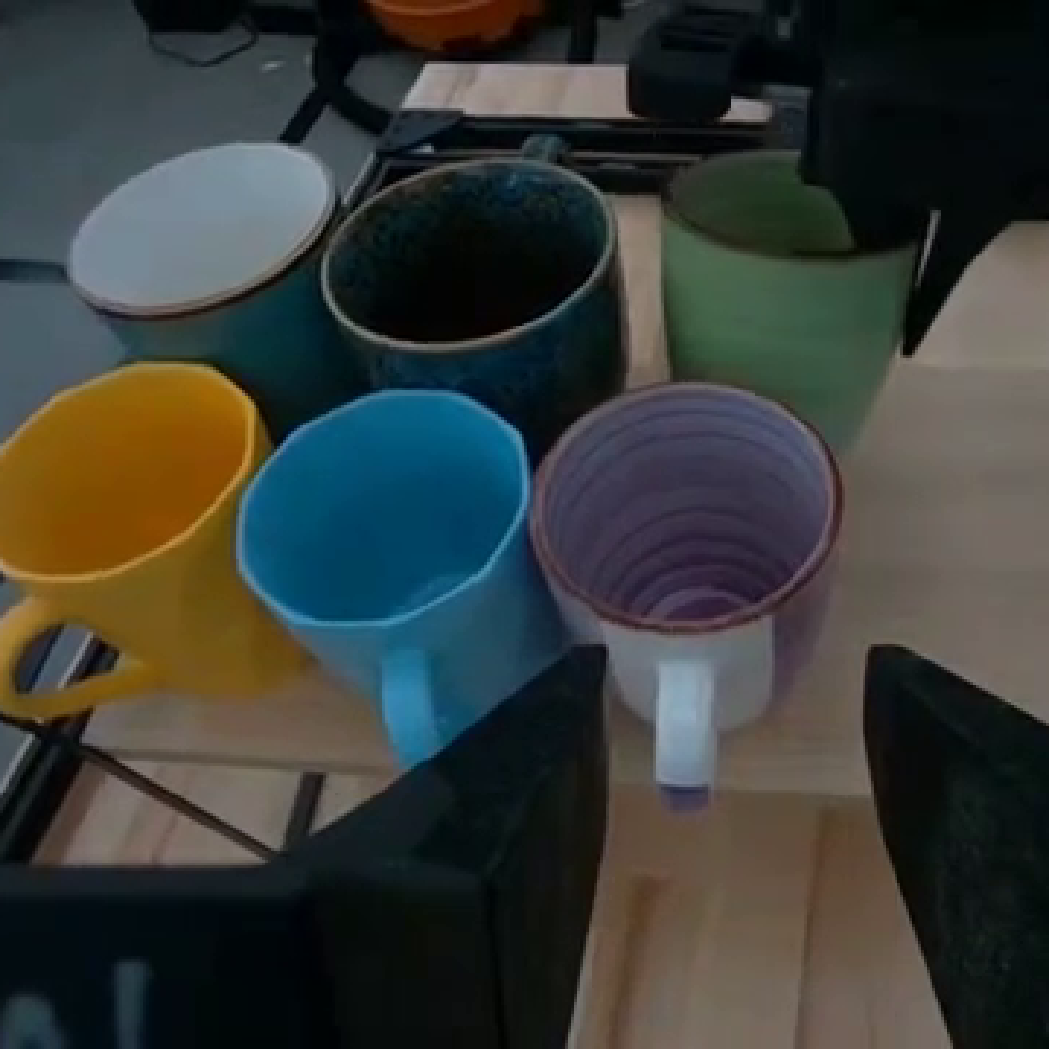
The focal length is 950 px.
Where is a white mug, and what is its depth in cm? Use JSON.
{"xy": [205, 249], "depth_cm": 31.5}
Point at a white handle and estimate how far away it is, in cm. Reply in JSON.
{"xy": [686, 724], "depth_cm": 24.2}
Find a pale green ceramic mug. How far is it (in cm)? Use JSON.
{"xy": [791, 292], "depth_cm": 29.1}
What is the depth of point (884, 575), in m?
0.360
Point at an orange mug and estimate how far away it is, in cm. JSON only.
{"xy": [115, 525], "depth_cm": 32.3}
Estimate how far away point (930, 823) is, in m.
0.087
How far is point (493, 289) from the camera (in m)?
0.358
